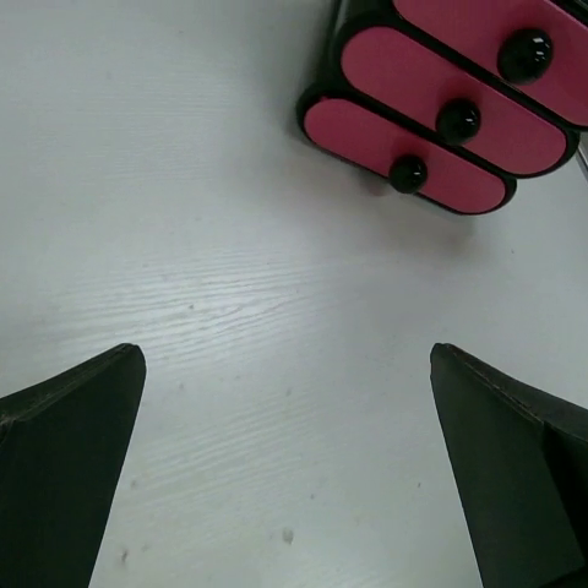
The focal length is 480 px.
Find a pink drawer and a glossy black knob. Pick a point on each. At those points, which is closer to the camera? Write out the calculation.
Pink drawer: at (392, 67), depth ≈ 30.8 cm
Glossy black knob: at (408, 170), depth ≈ 36.4 cm
Compare the depths: 30.8 < 36.4
Closer to the camera: pink drawer
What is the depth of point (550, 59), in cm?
27.6
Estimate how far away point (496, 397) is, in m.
0.10
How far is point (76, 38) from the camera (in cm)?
33.3
